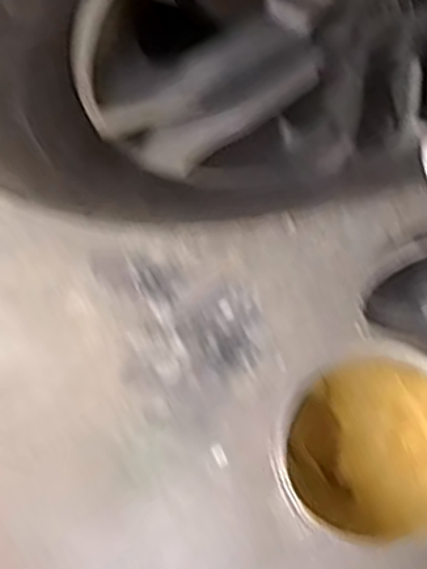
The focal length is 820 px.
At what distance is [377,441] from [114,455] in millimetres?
252

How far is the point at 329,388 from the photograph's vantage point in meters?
0.765

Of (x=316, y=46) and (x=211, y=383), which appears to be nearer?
(x=316, y=46)

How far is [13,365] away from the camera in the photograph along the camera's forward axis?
33.71 inches

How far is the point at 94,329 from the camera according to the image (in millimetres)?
846

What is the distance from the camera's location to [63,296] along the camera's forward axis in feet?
2.807

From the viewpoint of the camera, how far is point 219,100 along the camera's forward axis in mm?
554

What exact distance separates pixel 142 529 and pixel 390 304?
31.2cm

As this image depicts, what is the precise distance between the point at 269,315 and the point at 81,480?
23.7 centimetres

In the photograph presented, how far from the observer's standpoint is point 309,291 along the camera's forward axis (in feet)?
2.656

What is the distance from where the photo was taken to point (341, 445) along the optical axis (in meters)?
0.751

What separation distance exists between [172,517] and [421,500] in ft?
0.755

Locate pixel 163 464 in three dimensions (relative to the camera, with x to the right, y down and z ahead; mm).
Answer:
(-46, 170, 805)

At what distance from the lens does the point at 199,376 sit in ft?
2.678

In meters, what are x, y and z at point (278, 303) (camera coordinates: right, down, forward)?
(0.065, 0.018, 0.813)

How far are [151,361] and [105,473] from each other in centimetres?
11.3

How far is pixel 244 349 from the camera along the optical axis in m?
0.812

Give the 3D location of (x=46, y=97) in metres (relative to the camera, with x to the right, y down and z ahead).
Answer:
(-0.097, -0.111, 0.494)

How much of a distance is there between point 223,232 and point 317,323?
132 mm

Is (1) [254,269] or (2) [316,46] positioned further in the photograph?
(1) [254,269]

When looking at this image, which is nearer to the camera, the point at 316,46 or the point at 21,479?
the point at 316,46
